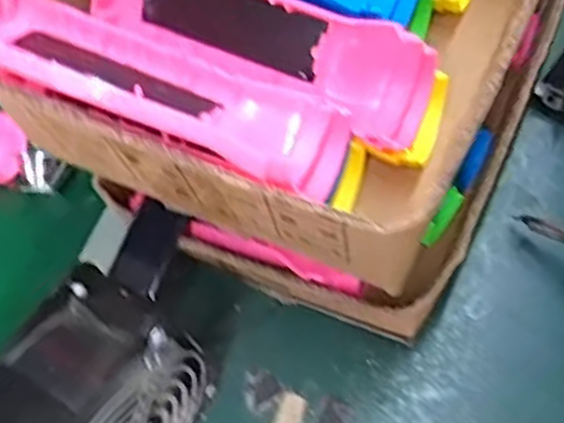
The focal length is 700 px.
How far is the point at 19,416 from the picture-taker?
0.311m

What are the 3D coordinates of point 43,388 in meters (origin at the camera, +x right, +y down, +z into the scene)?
(-0.103, 0.077, 0.316)

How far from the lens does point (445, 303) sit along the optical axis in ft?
1.512

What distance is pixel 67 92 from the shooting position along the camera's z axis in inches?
11.66

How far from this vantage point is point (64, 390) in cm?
31.7

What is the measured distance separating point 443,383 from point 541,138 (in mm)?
197

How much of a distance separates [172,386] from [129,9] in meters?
0.196

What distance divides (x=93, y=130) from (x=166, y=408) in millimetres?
162

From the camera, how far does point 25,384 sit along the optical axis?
1.040 feet

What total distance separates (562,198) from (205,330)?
0.872ft

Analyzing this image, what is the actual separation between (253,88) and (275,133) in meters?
0.022

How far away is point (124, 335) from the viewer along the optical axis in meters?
0.343

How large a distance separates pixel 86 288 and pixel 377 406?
0.647ft

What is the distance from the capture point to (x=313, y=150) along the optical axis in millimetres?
308

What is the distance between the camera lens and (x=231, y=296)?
0.482 meters

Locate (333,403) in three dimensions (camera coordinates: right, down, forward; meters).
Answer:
(0.033, 0.123, 0.443)

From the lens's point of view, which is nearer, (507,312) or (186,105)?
(186,105)

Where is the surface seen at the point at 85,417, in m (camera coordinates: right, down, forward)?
(-0.084, 0.090, 0.313)

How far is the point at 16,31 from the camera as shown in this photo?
0.334 m
